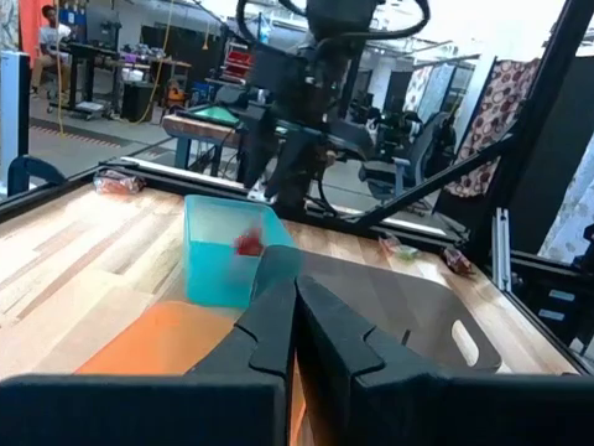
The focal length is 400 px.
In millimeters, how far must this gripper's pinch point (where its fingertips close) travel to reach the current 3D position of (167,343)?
227

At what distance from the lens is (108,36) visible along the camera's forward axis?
4061 mm

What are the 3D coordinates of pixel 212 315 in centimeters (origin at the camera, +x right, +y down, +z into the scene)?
(-6.6, 7.1, 30.3)

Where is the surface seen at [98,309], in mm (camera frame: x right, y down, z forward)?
(-194, 84, 374)

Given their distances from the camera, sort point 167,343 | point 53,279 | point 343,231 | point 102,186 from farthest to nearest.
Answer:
point 343,231
point 102,186
point 53,279
point 167,343

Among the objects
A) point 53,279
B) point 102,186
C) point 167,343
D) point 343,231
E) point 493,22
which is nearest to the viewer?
point 167,343

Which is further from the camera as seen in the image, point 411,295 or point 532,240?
point 532,240

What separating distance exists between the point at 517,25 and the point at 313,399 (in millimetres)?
4932

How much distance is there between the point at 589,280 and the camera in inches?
31.39

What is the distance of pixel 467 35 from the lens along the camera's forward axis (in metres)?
4.141

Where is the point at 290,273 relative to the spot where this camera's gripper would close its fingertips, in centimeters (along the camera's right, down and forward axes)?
(-0.8, 3.2, 31.0)

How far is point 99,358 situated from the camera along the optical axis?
231mm

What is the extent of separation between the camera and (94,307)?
37.5 cm

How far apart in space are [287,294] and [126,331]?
0.674ft

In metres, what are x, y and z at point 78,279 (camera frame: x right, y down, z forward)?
(-0.236, 0.061, 0.412)

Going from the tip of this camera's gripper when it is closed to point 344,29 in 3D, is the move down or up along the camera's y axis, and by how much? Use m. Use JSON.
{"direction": "up", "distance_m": 0.205}

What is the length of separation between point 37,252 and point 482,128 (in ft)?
15.415

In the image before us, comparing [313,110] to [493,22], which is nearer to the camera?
[313,110]

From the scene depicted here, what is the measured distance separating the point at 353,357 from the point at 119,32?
16.027ft

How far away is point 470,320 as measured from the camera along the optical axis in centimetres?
37.0

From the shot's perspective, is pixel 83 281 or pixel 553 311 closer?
pixel 83 281

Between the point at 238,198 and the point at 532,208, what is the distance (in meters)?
2.993

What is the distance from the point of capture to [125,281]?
43.0 centimetres

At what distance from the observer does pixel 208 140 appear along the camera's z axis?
5.900ft

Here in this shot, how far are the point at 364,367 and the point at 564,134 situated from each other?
12.053ft

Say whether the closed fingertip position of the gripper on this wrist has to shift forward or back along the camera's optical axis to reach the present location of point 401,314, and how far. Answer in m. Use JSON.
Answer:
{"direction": "forward", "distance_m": 0.312}

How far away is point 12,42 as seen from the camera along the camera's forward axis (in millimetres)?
3344
